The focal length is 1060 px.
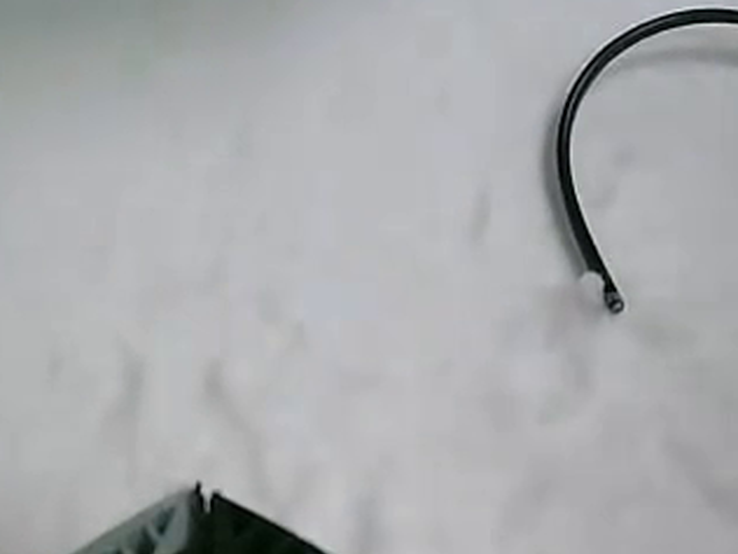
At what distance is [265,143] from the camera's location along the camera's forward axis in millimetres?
248

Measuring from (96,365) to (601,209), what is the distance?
0.365 feet

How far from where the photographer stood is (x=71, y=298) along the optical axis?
23.0cm

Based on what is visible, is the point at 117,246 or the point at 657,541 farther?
the point at 117,246

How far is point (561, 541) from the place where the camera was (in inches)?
7.69

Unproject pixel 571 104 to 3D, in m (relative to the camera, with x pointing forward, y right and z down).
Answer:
(0.243, 0.044, -0.038)

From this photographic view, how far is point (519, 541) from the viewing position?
19.6 cm

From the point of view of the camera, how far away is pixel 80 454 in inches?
8.29

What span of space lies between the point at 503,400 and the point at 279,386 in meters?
0.04

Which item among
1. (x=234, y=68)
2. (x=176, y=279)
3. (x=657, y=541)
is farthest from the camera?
(x=234, y=68)

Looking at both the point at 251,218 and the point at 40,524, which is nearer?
the point at 40,524

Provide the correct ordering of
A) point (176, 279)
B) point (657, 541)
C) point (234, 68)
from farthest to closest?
point (234, 68) > point (176, 279) > point (657, 541)

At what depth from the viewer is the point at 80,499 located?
206 millimetres

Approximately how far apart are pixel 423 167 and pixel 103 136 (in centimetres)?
7.8

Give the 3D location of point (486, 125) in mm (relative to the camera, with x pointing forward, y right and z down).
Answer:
(245, 26, -34)

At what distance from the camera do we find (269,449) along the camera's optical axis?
0.683ft

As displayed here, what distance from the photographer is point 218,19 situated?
27.0 cm

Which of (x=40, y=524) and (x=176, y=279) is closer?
(x=40, y=524)

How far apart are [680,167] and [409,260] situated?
5.9cm

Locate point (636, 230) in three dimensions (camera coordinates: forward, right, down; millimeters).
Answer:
(227, 54, -9)

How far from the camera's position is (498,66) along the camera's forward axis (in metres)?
0.25

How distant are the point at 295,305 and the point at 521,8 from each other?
9.4cm

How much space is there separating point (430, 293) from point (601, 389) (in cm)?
3.9
